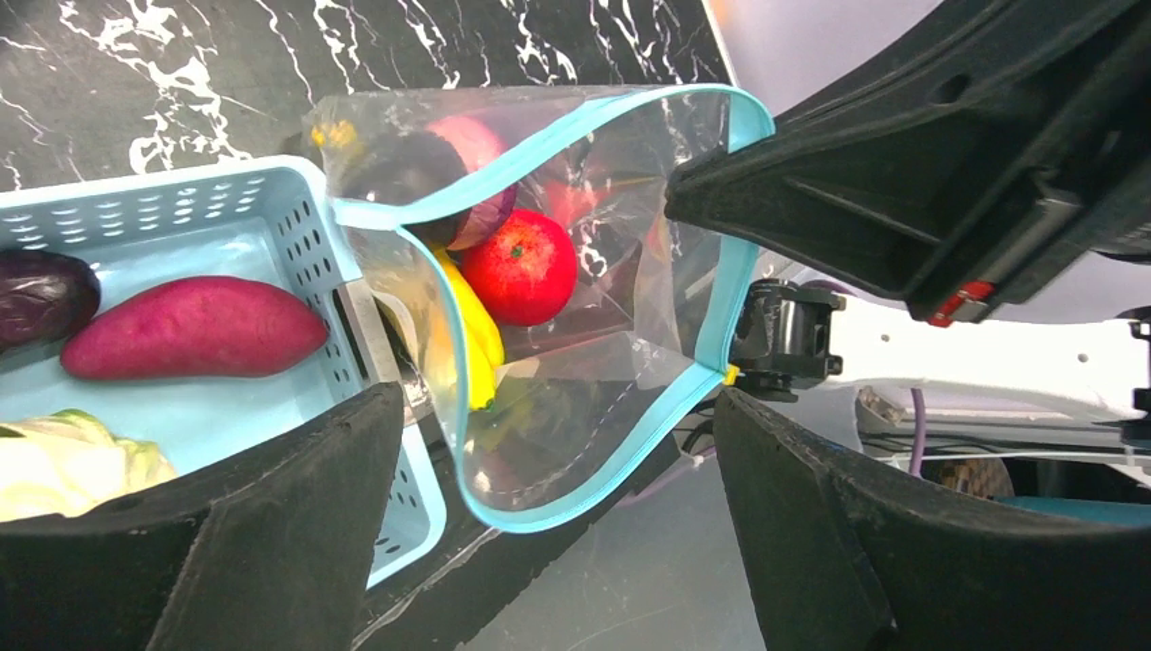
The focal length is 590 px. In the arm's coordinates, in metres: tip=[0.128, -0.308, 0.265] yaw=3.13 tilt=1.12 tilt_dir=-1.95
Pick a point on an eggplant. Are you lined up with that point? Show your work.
Eggplant: at (42, 290)
Going straight down, the gripper lands at: (309, 402)
Error right in the picture ≈ -0.122 m
Error up in the picture ≈ 0.048 m
Picture right, in the arm's axes = (cos(yaw), sin(yaw)) = (cos(3.13), sin(3.13)) = (-1.000, 0.012)
Picture up, in the arm's axes = (-sin(yaw), cos(yaw)) = (-0.012, -1.000)
Move = error right · picture right + error up · picture up = -0.122 · (-1.000, 0.012) + 0.048 · (-0.012, -1.000) = (0.121, -0.049) m
Target = tip + move = (0.128, -0.308) + (0.121, -0.049) = (0.249, -0.357) m
Length of the move = √(0.121² + (-0.049)²) = 0.131 m
Lined up (within 0.02 m)? 0.131 ≥ 0.02, so no
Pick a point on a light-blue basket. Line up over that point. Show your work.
Light-blue basket: at (204, 204)
Going straight down, the gripper lands at: (309, 402)
Error right in the picture ≈ -0.065 m
Error up in the picture ≈ 0.098 m
Picture right, in the arm's axes = (cos(yaw), sin(yaw)) = (cos(3.13), sin(3.13)) = (-1.000, 0.012)
Picture up, in the arm's axes = (-sin(yaw), cos(yaw)) = (-0.012, -1.000)
Move = error right · picture right + error up · picture up = -0.065 · (-1.000, 0.012) + 0.098 · (-0.012, -1.000) = (0.064, -0.099) m
Target = tip + move = (0.128, -0.308) + (0.064, -0.099) = (0.192, -0.407) m
Length of the move = √(0.064² + (-0.099)²) = 0.118 m
Lined up before the move (within 0.02 m)? 0.118 ≥ 0.02, so no
